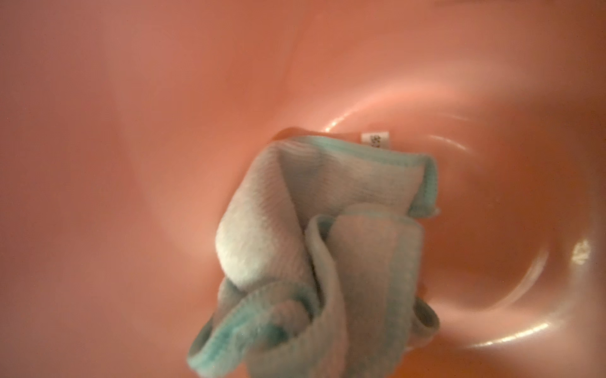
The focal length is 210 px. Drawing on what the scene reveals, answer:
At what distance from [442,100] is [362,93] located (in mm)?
34

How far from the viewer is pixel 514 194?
95 mm

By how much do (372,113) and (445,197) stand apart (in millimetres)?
52

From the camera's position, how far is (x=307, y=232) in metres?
0.09

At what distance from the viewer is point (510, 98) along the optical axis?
0.09 meters

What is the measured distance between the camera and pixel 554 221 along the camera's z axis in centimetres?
8.9

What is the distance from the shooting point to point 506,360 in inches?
3.94

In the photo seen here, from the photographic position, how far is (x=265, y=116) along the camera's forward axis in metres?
0.10

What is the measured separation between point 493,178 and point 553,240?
0.03 m

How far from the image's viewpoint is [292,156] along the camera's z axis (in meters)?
0.09

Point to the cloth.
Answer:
[278, 213]

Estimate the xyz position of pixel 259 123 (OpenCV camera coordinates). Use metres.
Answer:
(-0.020, -0.025, 0.095)

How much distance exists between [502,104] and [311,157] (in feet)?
0.26

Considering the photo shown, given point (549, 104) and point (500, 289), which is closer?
point (549, 104)

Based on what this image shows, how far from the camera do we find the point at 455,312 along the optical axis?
0.360 ft

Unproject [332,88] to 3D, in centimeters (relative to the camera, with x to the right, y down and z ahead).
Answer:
(1.4, -4.2, 10.0)
